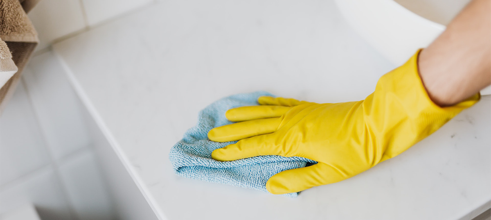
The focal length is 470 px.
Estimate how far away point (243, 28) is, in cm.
64.2
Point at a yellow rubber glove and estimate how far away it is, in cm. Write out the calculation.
Pixel: (336, 130)
Edge pixels: (212, 153), (477, 100)
Span in pixels = √((477 − 212)² + (153 − 100)²) = 270 px
Physical span ≈ 26.7 cm
Depth = focal length × physical span ÷ span in pixels = 470 × 26.7 ÷ 270 = 46.5 cm
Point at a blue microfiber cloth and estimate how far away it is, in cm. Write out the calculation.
Pixel: (230, 171)
Edge pixels: (182, 138), (315, 162)
Span in pixels = √((315 − 182)² + (162 − 138)²) = 135 px
Physical span ≈ 13.8 cm
Depth = focal length × physical span ÷ span in pixels = 470 × 13.8 ÷ 135 = 48.0 cm
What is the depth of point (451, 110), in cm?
42.2
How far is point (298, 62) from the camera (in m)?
0.597
